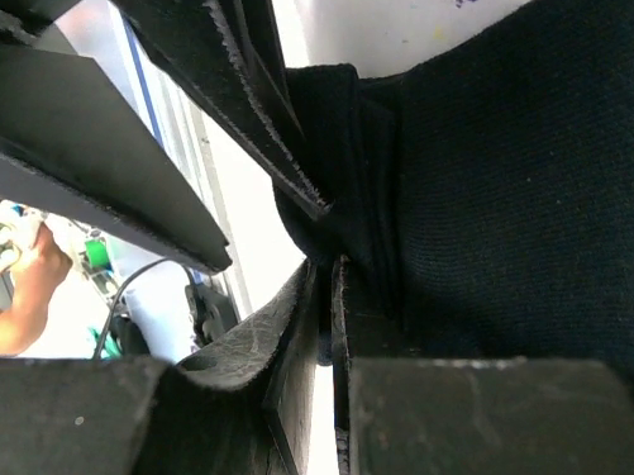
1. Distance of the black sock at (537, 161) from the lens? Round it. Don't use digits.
ten centimetres
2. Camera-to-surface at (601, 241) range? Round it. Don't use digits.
nine centimetres
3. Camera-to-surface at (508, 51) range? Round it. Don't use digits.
nine centimetres
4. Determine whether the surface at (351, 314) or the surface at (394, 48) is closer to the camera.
the surface at (351, 314)
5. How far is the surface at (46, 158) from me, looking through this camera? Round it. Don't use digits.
ten centimetres
